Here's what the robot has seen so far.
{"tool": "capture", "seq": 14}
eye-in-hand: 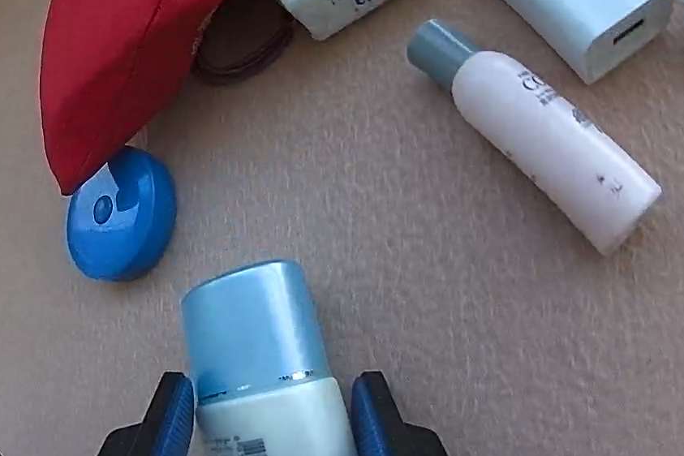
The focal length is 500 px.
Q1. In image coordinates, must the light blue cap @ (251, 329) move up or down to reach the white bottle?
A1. up

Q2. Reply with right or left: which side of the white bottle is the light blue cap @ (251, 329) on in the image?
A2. left

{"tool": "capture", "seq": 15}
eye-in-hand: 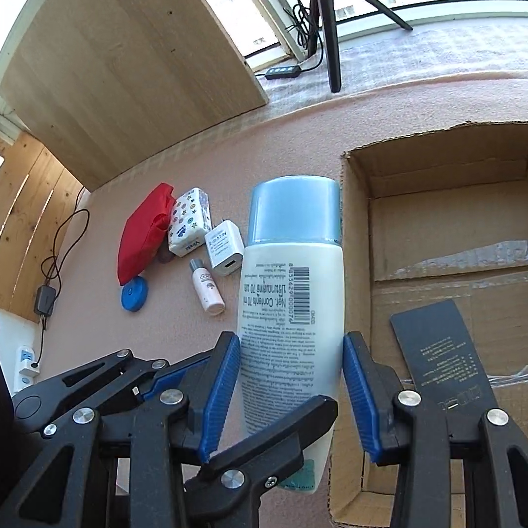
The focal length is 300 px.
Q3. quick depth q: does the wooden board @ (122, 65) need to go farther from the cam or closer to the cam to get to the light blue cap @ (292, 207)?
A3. closer

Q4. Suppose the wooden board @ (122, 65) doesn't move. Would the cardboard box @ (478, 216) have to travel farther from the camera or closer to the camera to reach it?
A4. farther

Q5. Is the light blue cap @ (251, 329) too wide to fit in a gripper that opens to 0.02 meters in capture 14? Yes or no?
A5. yes

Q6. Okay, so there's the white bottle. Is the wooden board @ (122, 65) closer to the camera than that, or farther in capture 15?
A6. farther

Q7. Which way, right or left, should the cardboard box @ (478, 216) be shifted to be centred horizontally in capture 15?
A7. left

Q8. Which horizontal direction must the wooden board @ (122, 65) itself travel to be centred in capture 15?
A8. right

